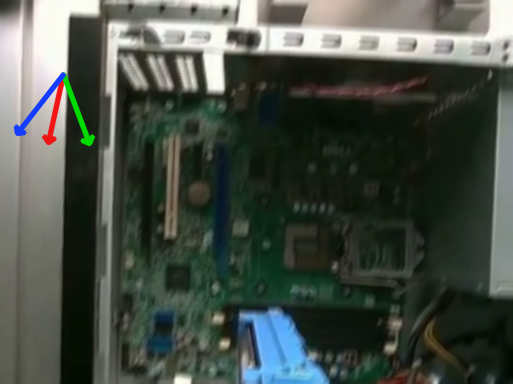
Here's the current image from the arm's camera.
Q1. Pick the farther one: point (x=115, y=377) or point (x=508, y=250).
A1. Point (x=115, y=377), by depth.

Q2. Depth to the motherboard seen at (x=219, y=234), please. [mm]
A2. 468 millimetres.

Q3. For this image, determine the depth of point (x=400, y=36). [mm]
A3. The depth is 330 millimetres.

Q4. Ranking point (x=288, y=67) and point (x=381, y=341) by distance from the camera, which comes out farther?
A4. It would be point (x=381, y=341).

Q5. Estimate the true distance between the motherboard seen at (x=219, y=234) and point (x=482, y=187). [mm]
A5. approx 213 millimetres

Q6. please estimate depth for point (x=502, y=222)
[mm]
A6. Close to 339 millimetres.

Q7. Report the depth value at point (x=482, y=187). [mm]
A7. It's 359 millimetres away.

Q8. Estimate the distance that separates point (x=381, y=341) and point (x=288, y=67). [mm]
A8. Roughly 252 millimetres in a straight line.

